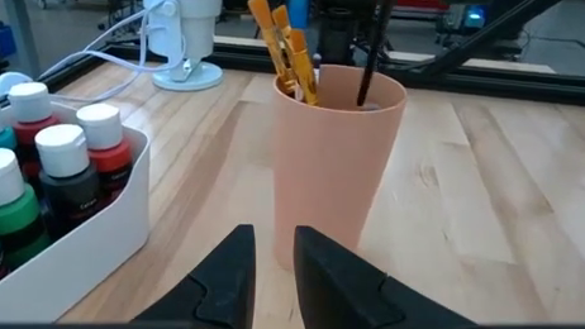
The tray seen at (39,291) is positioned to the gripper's left.
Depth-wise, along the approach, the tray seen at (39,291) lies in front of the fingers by 9.3 cm.
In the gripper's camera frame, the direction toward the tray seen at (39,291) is down.
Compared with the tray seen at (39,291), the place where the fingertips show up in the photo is higher.
